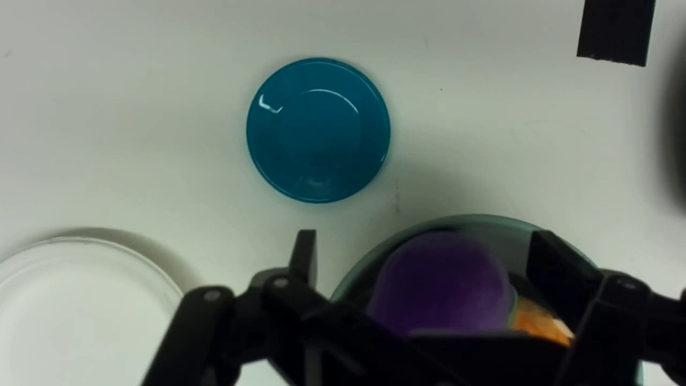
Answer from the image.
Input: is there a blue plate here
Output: Yes
